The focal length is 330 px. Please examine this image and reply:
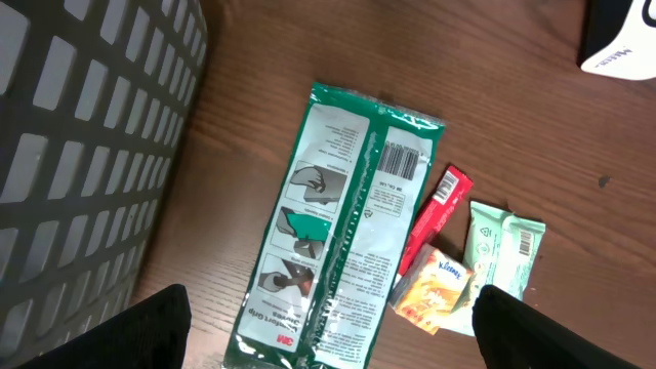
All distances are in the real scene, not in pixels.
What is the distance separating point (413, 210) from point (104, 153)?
25.7cm

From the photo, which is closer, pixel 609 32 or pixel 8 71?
pixel 8 71

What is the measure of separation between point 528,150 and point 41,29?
15.74 inches

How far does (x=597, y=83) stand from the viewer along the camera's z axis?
1.206ft

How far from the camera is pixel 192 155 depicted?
1.082 ft

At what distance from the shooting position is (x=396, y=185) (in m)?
0.326

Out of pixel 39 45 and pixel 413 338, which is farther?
pixel 413 338

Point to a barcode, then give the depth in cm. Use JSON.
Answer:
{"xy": [403, 159], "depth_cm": 32.8}

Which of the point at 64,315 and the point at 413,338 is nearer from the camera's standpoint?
the point at 64,315

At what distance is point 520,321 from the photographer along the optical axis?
2.82 inches

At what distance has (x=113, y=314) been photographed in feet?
0.842

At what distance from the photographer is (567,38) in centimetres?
36.5

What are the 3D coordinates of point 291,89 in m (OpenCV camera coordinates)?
(-0.040, -0.097, 0.339)

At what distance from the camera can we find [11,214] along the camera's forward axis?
118 mm

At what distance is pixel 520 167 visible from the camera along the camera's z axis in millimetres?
359

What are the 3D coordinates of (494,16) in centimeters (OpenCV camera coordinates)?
(17.8, -18.2, 35.8)

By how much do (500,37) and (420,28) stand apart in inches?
3.53

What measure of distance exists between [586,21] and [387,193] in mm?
301
